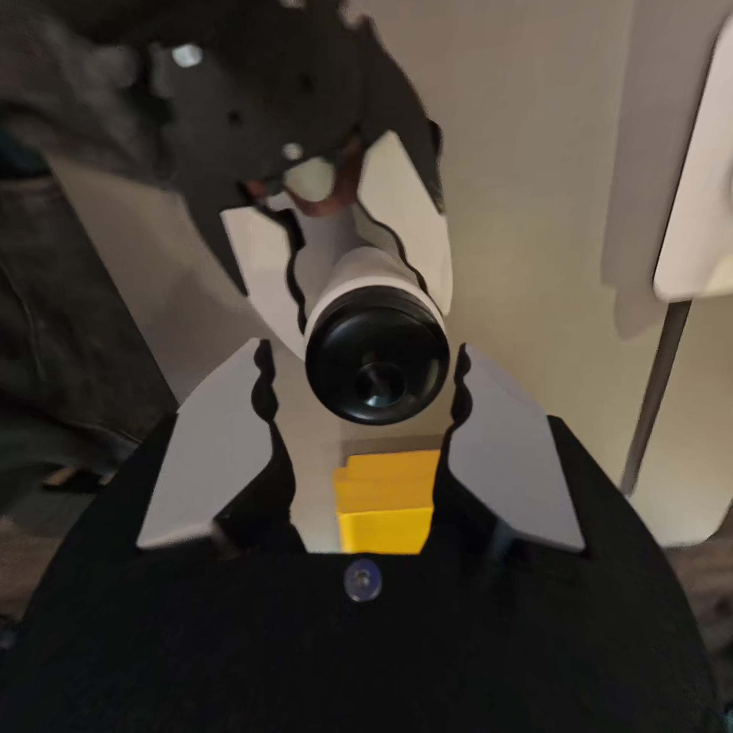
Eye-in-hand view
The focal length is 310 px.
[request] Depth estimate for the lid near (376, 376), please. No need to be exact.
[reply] The lid near (376, 376) sits about 12 cm away.
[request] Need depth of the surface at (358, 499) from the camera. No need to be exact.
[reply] It's 34 cm away.
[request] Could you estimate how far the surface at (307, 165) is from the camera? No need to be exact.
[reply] Close to 15 cm.
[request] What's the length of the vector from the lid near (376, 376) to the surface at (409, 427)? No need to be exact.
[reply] 30 cm
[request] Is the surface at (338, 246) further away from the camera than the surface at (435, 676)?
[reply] Yep.
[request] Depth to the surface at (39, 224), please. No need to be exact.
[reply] Approximately 31 cm.
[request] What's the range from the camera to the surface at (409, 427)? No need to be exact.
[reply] 41 cm or so.
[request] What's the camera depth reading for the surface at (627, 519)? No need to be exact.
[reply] Close to 6 cm.
